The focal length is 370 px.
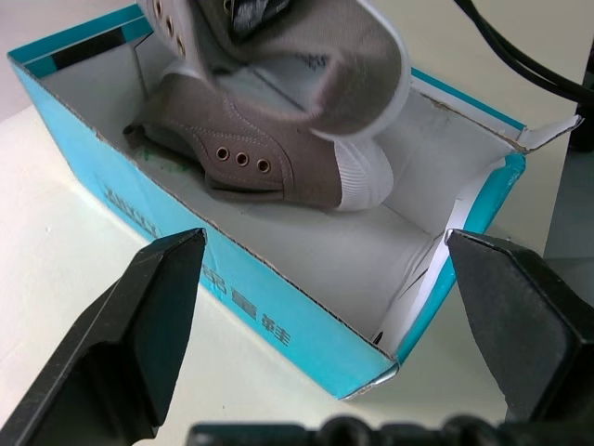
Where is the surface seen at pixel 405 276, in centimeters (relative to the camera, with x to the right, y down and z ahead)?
(7.1, 3.4, 23.9)

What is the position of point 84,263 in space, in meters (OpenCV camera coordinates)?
(-0.126, 0.023, 0.217)

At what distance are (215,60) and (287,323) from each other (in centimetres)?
12.1

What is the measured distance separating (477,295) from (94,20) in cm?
22.7

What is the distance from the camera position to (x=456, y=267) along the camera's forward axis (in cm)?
10.1

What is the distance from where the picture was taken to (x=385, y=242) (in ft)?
0.827

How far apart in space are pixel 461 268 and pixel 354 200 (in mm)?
133

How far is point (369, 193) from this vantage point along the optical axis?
8.73 inches

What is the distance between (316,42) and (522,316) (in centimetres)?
12.4

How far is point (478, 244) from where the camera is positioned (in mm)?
90

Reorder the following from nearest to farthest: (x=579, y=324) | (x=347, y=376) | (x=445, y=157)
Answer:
(x=579, y=324) < (x=347, y=376) < (x=445, y=157)

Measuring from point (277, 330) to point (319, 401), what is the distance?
52mm

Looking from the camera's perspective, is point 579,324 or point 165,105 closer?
point 579,324

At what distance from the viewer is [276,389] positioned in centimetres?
19.4

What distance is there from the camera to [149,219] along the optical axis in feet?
0.611

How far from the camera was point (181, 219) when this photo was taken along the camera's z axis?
15.3cm

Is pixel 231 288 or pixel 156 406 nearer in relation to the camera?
pixel 156 406

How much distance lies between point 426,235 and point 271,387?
14.8cm

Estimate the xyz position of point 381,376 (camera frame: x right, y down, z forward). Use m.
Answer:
(0.030, 0.053, 0.127)

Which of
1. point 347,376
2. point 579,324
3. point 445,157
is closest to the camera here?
point 579,324

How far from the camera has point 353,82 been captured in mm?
149

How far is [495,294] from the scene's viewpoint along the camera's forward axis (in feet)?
0.262
